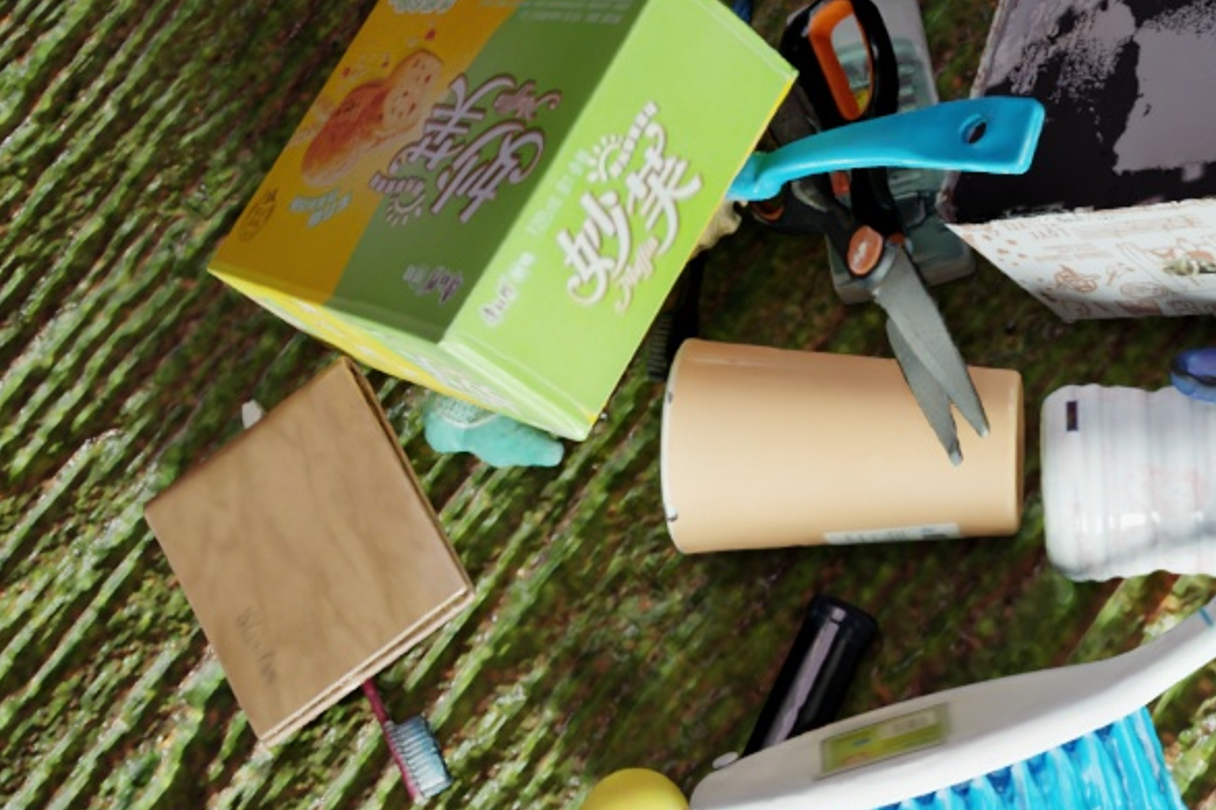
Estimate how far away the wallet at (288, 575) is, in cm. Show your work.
Edge pixels: (243, 429), (372, 676)
True span parallel to the image plane ≈ 10.6 cm
Span in pixels = √((372 - 243)² + (676 - 429)²) = 279 px
Focal length ≈ 1900 px
Distance from the camera = focal length × true span / span in pixels = 1900 × 10.6 / 279 = 72.2 cm
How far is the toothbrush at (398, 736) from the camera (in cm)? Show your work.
Edge pixels: (253, 399), (426, 803)
True span parallel to the image plane ≈ 17.0 cm
Span in pixels = √((426 - 253)² + (803 - 399)²) = 439 px
Distance from the camera = focal length × true span / span in pixels = 1900 × 17.0 / 439 = 73.6 cm
